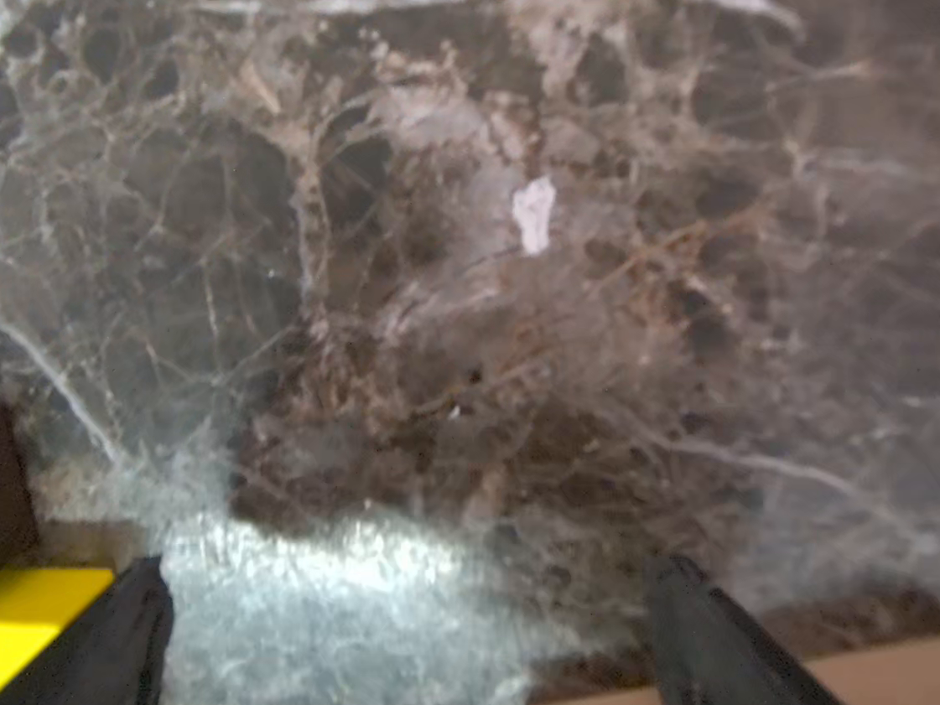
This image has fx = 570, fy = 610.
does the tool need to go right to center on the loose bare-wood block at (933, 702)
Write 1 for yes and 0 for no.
1
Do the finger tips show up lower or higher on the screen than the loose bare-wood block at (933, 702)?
higher
